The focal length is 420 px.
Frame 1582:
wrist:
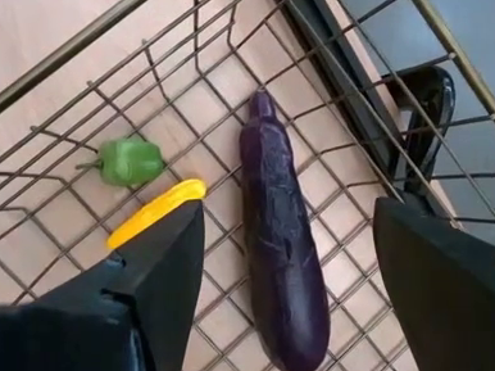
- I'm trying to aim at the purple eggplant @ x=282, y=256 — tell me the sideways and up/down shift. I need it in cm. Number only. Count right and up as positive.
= (1.1, -7.7)
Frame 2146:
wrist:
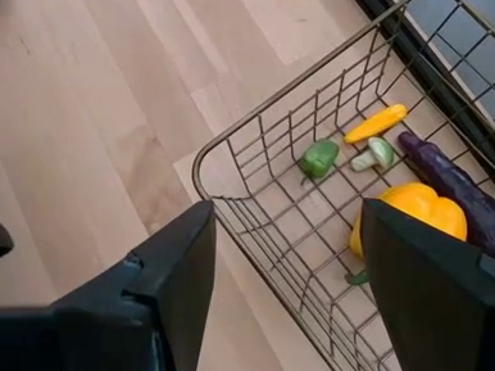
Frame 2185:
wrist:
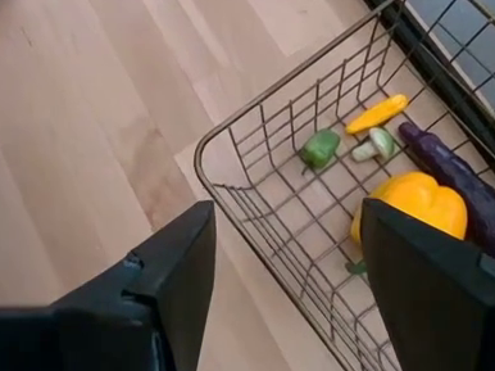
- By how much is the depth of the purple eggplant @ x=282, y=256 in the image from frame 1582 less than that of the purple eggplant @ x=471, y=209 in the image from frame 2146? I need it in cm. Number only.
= 9.8
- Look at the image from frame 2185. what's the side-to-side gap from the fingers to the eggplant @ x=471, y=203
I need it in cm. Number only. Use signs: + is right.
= 17.0
